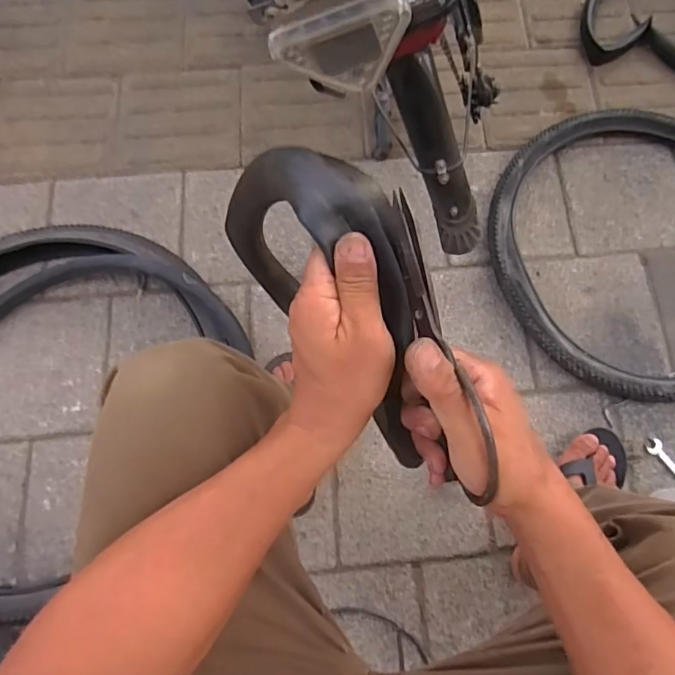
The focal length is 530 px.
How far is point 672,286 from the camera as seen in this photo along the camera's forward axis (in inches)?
38.26

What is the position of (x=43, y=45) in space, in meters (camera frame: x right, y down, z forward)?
(-0.596, -0.602, 1.123)

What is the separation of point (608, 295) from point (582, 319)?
2.80 inches

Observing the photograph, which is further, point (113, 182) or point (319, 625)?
point (113, 182)

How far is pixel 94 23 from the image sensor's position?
1.13 metres

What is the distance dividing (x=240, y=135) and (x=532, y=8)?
0.70 m

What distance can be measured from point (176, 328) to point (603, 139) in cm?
90.9

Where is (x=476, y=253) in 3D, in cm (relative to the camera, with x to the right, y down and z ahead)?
(26.8, -16.0, 97.3)

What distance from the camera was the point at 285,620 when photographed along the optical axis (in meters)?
0.42

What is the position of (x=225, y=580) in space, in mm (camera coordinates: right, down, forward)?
(-67, 150, 339)

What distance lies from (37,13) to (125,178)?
1.477 feet

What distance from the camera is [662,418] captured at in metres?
0.87

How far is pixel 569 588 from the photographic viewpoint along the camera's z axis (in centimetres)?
32.7

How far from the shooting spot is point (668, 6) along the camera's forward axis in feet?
3.53

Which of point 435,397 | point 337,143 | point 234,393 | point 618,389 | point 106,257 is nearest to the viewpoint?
point 435,397

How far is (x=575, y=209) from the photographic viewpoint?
0.98 meters

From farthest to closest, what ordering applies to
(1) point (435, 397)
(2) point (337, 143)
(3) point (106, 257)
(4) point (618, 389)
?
(2) point (337, 143), (3) point (106, 257), (4) point (618, 389), (1) point (435, 397)

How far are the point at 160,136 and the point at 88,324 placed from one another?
391 mm

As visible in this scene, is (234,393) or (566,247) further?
(566,247)

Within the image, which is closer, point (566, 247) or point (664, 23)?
point (566, 247)

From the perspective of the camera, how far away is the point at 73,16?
114.1cm

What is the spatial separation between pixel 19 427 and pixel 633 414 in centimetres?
104.2

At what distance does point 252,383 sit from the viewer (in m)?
0.43
